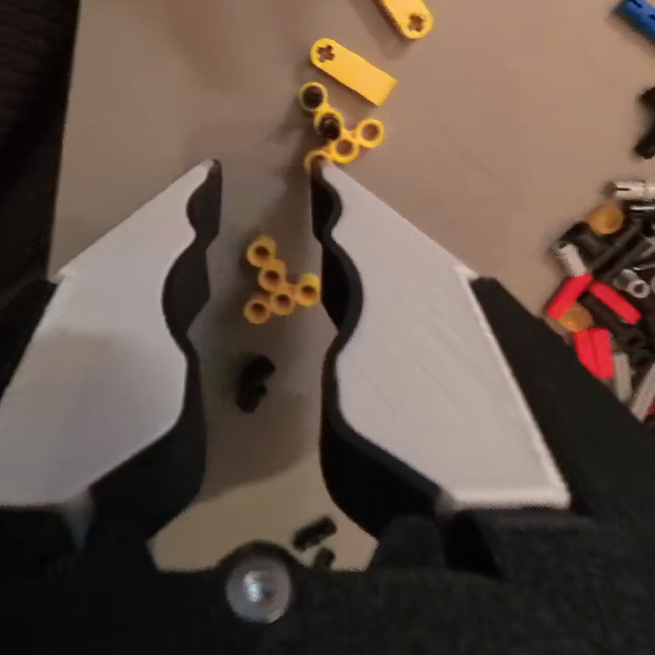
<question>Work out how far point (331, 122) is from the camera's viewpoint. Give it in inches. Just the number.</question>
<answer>6.0</answer>
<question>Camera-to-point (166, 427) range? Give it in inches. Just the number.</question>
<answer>2.8</answer>
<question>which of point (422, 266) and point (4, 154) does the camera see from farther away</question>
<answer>point (4, 154)</answer>
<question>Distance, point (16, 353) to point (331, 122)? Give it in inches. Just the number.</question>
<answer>4.1</answer>
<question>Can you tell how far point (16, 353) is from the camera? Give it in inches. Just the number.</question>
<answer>3.1</answer>
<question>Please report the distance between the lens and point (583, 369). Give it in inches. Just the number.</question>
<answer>3.4</answer>
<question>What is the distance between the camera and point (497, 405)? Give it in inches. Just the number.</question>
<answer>3.1</answer>
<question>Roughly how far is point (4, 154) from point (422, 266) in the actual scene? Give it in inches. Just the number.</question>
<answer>5.7</answer>
